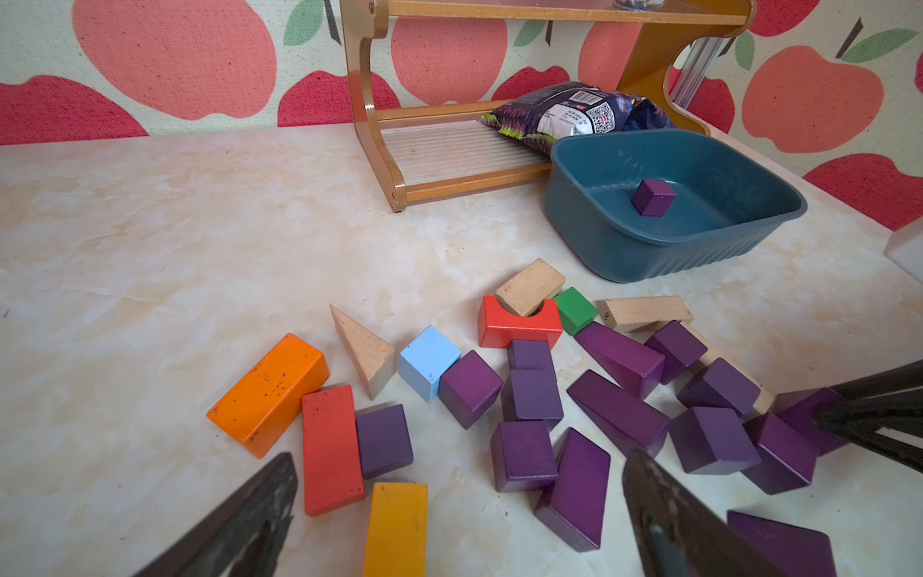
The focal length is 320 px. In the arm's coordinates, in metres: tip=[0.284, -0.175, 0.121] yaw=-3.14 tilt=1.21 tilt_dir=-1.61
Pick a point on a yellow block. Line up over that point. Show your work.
Yellow block: at (395, 545)
Where the gripper would land: (433, 526)
Error right in the image ≈ -0.019 m
Error up in the image ≈ -0.010 m
Image right, in the arm's axes = (cos(yaw), sin(yaw)) = (cos(-3.14), sin(-3.14)) = (-1.000, -0.002)
Image up, in the arm's axes = (-sin(yaw), cos(yaw)) = (0.002, -1.000)
Move = error right × image right + error up × image up = -0.019 × (-1.000, -0.002) + (-0.010) × (0.002, -1.000) = (0.019, 0.010) m
Goal = tip + move = (0.284, -0.175) + (0.019, 0.010) = (0.303, -0.165) m
Length of the move = √(0.019² + 0.010²) = 0.021 m
Lined up already (within 0.02 m)? 0.021 ≥ 0.02, so no
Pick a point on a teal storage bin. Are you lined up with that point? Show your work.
Teal storage bin: at (732, 203)
Where the gripper would land: (433, 526)
Error right in the image ≈ 0.322 m
Error up in the image ≈ 0.281 m
Image right, in the arm's axes = (cos(yaw), sin(yaw)) = (cos(-3.14), sin(-3.14)) = (-1.000, -0.002)
Image up, in the arm's axes = (-sin(yaw), cos(yaw)) = (0.002, -1.000)
Move = error right × image right + error up × image up = 0.322 × (-1.000, -0.002) + 0.281 × (0.002, -1.000) = (-0.321, -0.282) m
Goal = tip + move = (0.284, -0.175) + (-0.321, -0.282) = (-0.037, -0.457) m
Length of the move = √((-0.321)² + (-0.282)²) = 0.427 m
Lined up (within 0.02 m)? 0.427 ≥ 0.02, so no
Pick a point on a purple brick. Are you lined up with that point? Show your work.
Purple brick: at (632, 363)
Where the gripper would land: (433, 526)
Error right in the image ≈ 0.139 m
Error up in the image ≈ 0.090 m
Image right, in the arm's axes = (cos(yaw), sin(yaw)) = (cos(-3.14), sin(-3.14)) = (-1.000, -0.002)
Image up, in the arm's axes = (-sin(yaw), cos(yaw)) = (0.002, -1.000)
Move = error right × image right + error up × image up = 0.139 × (-1.000, -0.002) + 0.090 × (0.002, -1.000) = (-0.139, -0.090) m
Goal = tip + move = (0.284, -0.175) + (-0.139, -0.090) = (0.145, -0.265) m
Length of the move = √((-0.139)² + (-0.090)²) = 0.166 m
Lined up (within 0.02 m)? 0.166 ≥ 0.02, so no
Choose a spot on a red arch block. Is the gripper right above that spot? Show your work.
Red arch block: at (501, 327)
Where the gripper would land: (433, 526)
Error right in the image ≈ 0.042 m
Error up in the image ≈ 0.108 m
Image right, in the arm's axes = (cos(yaw), sin(yaw)) = (cos(-3.14), sin(-3.14)) = (-1.000, -0.002)
Image up, in the arm's axes = (-sin(yaw), cos(yaw)) = (0.002, -1.000)
Move = error right × image right + error up × image up = 0.042 × (-1.000, -0.002) + 0.108 × (0.002, -1.000) = (-0.042, -0.108) m
Goal = tip + move = (0.284, -0.175) + (-0.042, -0.108) = (0.242, -0.283) m
Length of the move = √((-0.042)² + (-0.108)²) = 0.116 m
Lined up (within 0.02 m)? 0.116 ≥ 0.02, so no
